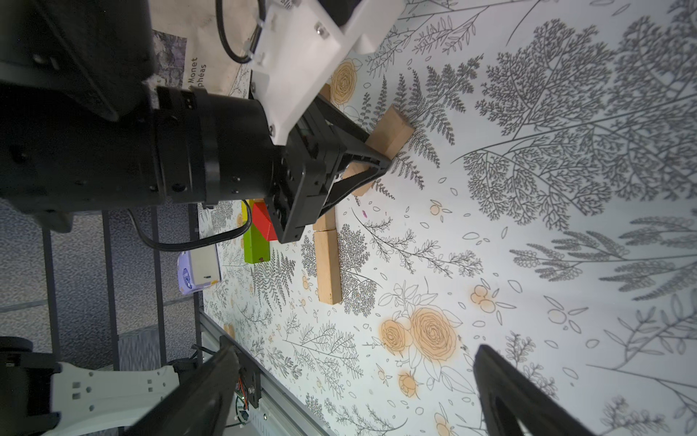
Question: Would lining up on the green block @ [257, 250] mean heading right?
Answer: No

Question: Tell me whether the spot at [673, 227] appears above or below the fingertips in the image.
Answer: Above

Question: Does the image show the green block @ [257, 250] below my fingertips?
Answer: No

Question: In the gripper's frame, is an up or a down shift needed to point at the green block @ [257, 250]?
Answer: down

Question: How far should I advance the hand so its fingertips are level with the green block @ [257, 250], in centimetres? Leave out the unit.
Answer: 25.3

